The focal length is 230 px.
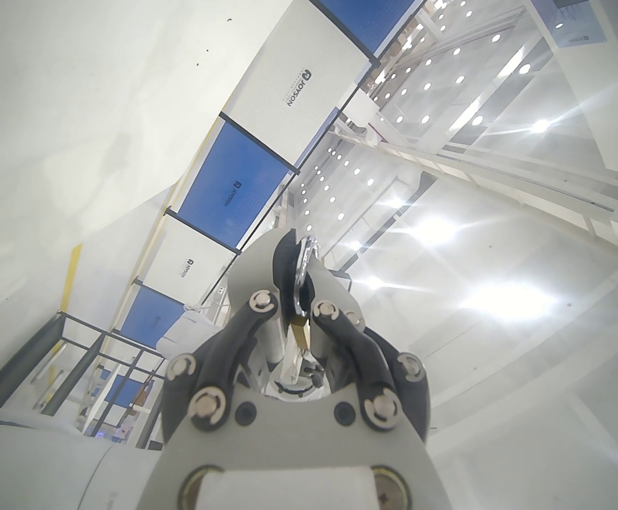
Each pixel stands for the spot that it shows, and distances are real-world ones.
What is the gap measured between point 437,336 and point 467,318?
604mm

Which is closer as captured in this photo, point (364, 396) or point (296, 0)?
point (364, 396)

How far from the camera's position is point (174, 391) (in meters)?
0.065

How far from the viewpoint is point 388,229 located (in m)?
5.340

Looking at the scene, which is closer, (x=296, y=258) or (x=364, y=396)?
(x=364, y=396)

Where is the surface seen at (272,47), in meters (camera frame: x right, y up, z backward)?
(-0.277, 2.083, -2.224)

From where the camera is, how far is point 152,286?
3744 mm

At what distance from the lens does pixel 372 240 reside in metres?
5.540

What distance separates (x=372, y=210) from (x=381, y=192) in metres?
0.498

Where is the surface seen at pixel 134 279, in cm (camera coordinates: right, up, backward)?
(-262.2, -39.8, -358.1)

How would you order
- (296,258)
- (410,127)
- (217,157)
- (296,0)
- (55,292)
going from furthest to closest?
(410,127)
(217,157)
(296,0)
(55,292)
(296,258)

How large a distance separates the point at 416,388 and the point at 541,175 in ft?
16.605

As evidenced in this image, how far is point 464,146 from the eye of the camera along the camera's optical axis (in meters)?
4.333

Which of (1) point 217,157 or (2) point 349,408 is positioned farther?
(1) point 217,157

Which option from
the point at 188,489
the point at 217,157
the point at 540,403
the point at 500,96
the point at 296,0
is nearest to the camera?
the point at 188,489

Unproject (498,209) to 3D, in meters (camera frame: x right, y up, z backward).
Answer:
(3.597, 0.820, -4.009)

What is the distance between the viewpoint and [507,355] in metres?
3.581

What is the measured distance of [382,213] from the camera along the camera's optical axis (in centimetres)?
556.1

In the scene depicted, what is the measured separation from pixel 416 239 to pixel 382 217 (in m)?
1.033

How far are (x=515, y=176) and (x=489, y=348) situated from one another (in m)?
2.886

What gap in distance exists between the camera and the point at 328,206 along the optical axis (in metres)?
6.934

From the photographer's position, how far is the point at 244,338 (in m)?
0.078

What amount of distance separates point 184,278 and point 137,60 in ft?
13.083
